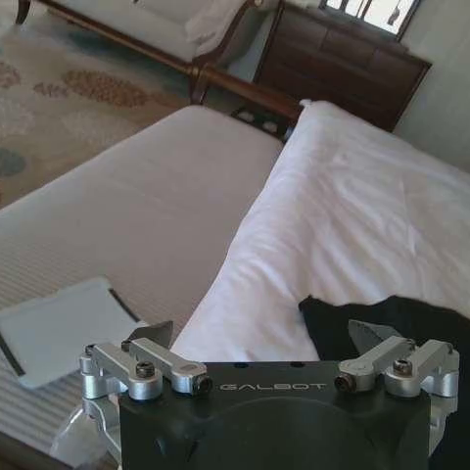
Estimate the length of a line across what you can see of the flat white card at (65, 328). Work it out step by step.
True span ≈ 18.5 cm
Edge pixels: (4, 355), (123, 303)
Span in pixels = √((123 - 4)² + (355 - 303)²) = 130 px
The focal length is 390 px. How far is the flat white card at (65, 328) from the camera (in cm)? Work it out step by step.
Depth = focal length · true span / span in pixels = 390 · 18.5 / 130 = 55.5 cm
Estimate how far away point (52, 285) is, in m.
0.65
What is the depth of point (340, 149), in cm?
121.3
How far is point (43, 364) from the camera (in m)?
0.52
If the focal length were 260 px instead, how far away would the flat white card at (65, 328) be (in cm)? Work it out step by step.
Depth = focal length · true span / span in pixels = 260 · 18.5 / 130 = 37.0 cm
